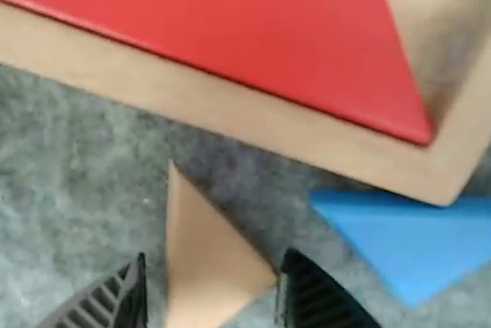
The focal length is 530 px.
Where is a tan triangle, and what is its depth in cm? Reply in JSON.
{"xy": [204, 275], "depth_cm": 11.6}
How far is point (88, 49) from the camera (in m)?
0.093
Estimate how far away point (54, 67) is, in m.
0.094
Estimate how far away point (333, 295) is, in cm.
10.7
